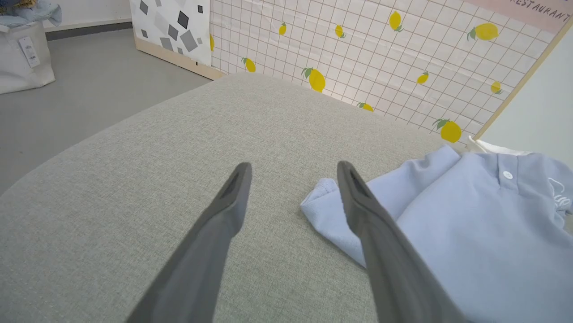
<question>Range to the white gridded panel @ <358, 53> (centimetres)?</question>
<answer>It's about 84.4 centimetres away.</answer>
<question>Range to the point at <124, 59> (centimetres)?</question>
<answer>It's about 118.9 centimetres away.</answer>
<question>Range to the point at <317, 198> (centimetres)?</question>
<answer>It's about 22.3 centimetres away.</answer>
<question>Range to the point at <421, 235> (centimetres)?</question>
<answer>It's about 21.4 centimetres away.</answer>
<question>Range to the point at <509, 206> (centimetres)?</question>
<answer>It's about 24.4 centimetres away.</answer>
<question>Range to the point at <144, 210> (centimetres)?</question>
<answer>It's about 20.1 centimetres away.</answer>
